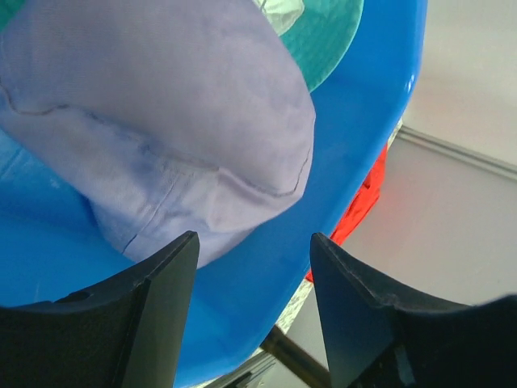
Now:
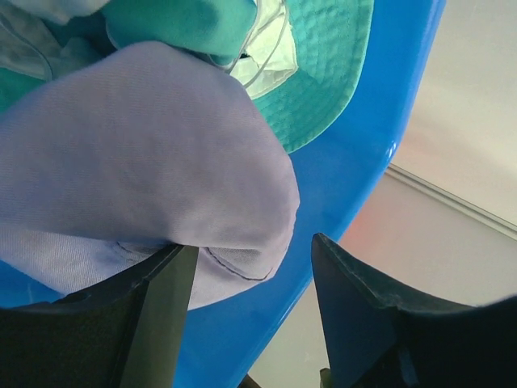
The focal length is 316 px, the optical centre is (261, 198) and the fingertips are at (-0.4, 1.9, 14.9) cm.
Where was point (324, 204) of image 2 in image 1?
[344, 149]
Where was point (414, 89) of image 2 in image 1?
[422, 9]
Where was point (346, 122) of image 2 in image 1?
[360, 63]
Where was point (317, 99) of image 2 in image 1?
[326, 35]
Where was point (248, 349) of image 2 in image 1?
[278, 295]
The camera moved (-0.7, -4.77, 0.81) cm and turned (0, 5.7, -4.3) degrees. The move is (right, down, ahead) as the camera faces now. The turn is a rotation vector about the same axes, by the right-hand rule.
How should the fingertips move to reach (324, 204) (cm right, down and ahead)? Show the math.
In image 1: (344, 149)
Lens distortion: small
With the camera's turn undone = (344, 149) rotated by (0, -5.7, 4.3) degrees = (315, 155)
Parallax in y = 155 - 204 = -49 px
Pixels from centre = 155 - 198 = -43 px
Depth = (focal length * move down - pixels from centre * move ahead) / parallax = (316 * (-4.77) - (-43) * 0.81) / (-49) = (-1507.32 - (-34.83)) / (-49) = -1472.49 / (-49) = 30.1 cm
Right of the camera = (x - centre x) * depth / focal length = (324 - 261) * 30.1 / 316 = 6.0 cm
Down from the camera = (y - centre y) * depth / focal length = (204 - 198) * 30.1 / 316 = 0.6 cm
Offset = (right, down, depth) - fingertips = (6.0, 0.6, 30.1) - (-0.4, 1.9, 14.9) = (6.4, -1.3, 15.2) cm
Would the fingertips close on that exact spot? no
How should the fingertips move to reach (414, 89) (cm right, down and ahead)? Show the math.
In image 1: (422, 9)
Lens distortion: small
With the camera's turn undone = (422, 9) rotated by (0, -5.7, 4.3) degrees = (397, 29)
Parallax in y = 29 - 89 = -60 px
Pixels from centre = 29 - 198 = -169 px
Depth = (focal length * move down - pixels from centre * move ahead) / parallax = (316 * (-4.77) - (-169) * 0.81) / (-60) = (-1507.32 - (-136.89)) / (-60) = -1370.43 / (-60) = 22.8 cm
Right of the camera ≈ 11.2 cm
Down from the camera ≈ -8.0 cm
Offset = (right, down, depth) - fingertips = (11.2, -8.0, 22.8) - (-0.4, 1.9, 14.9) = (11.6, -9.9, 7.9) cm
Would the fingertips close on that exact spot? no
